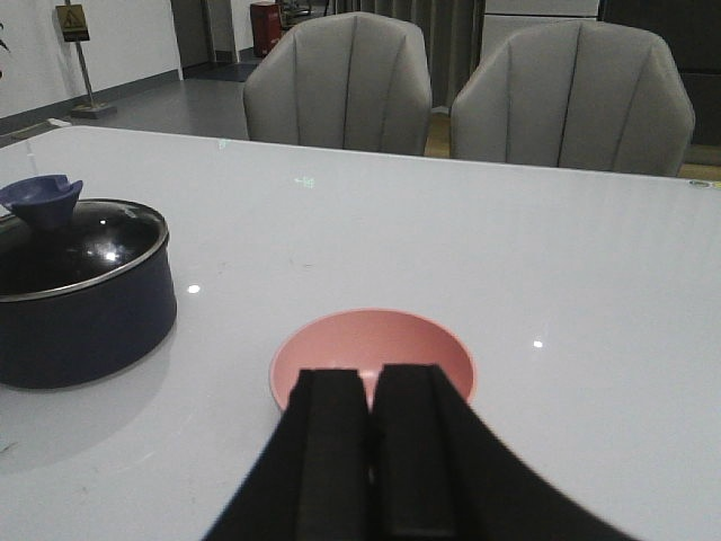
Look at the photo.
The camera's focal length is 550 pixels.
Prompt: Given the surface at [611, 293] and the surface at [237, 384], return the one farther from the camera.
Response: the surface at [611, 293]

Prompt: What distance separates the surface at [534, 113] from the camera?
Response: 125.1cm

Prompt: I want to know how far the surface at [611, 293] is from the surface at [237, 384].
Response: 36.9cm

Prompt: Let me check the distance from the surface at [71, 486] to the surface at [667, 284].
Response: 55.1cm

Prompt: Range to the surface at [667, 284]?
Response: 56.5cm

